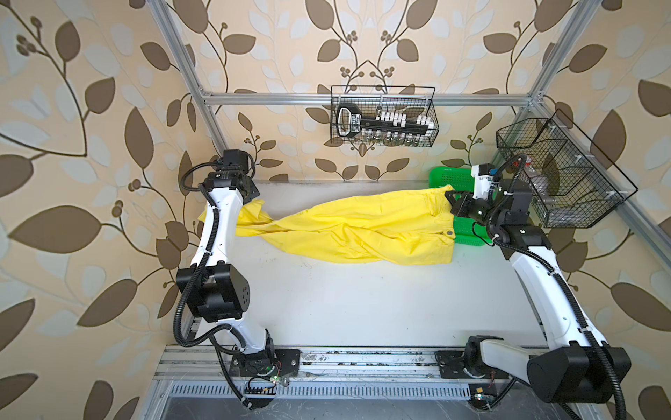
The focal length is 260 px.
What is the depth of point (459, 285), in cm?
94.7
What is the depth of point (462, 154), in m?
1.14
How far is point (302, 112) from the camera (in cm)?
98.9
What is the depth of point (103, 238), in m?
0.58
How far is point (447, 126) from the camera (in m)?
1.04
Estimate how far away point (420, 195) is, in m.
0.80
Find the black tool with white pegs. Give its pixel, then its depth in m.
(351, 121), 0.857 m
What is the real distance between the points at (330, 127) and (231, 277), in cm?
56.1
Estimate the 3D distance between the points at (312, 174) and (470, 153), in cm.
72.7
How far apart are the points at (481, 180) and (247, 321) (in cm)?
66.2
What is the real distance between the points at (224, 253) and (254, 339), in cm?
26.6
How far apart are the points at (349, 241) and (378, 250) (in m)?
0.12
